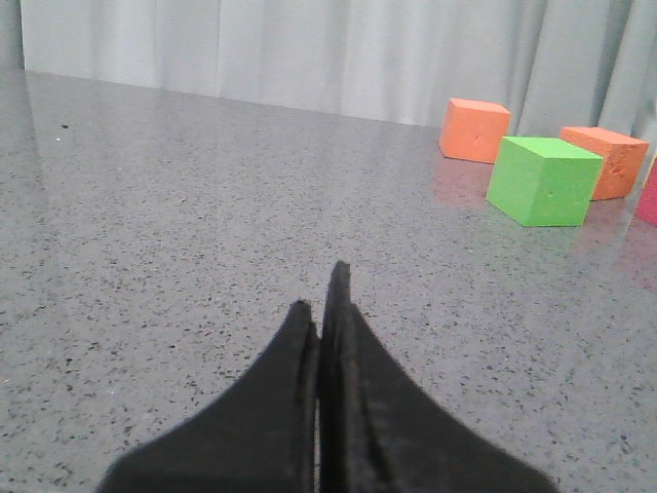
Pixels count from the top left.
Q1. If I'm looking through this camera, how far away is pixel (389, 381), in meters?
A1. 0.084m

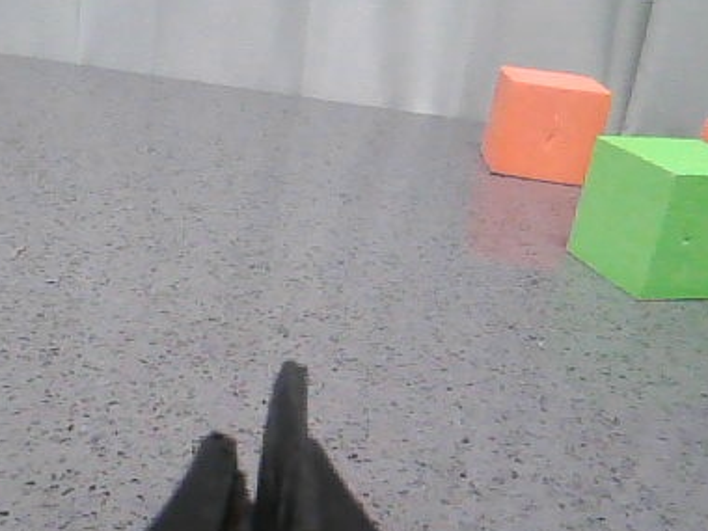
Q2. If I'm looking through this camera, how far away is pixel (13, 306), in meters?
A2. 0.334m

